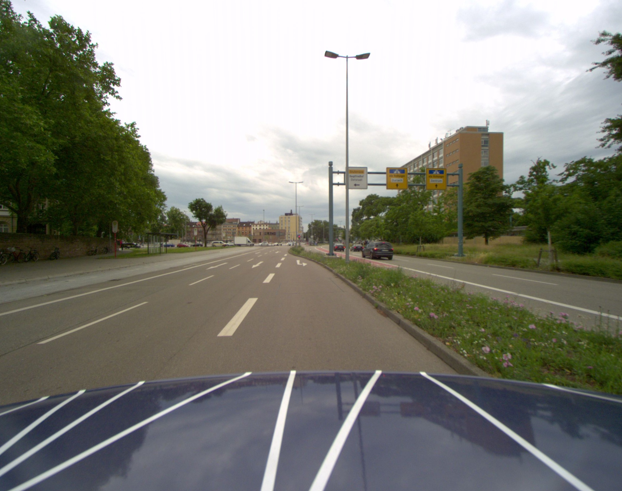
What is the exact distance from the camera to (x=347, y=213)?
1469 centimetres

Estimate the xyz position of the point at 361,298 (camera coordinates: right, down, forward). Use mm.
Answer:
(1349, 1460, 7132)

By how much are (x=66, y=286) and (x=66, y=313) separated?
617cm

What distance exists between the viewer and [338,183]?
790 inches

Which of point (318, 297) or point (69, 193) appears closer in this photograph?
point (318, 297)

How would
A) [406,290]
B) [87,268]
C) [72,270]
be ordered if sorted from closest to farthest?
1. [406,290]
2. [72,270]
3. [87,268]

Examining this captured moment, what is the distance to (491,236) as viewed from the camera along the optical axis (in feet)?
111

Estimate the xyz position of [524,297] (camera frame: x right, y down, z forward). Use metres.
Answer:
(6.20, 1.53, 7.87)

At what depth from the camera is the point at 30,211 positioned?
65.2ft

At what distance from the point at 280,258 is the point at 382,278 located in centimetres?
1591

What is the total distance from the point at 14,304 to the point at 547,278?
69.2 feet

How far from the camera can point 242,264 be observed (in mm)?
19476

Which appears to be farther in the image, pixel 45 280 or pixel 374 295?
pixel 45 280

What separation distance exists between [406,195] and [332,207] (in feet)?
116

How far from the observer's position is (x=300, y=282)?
1063 centimetres

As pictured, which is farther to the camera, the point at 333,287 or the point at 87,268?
the point at 87,268

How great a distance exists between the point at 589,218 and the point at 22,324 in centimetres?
3216

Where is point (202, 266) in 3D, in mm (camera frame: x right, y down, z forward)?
(-8204, 1623, 18427)

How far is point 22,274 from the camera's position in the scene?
1235 centimetres

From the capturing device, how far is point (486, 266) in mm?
17291

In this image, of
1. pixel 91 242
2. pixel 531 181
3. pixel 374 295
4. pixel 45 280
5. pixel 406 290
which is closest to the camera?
pixel 374 295

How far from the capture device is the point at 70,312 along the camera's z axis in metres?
6.42

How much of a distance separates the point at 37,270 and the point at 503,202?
44.0m
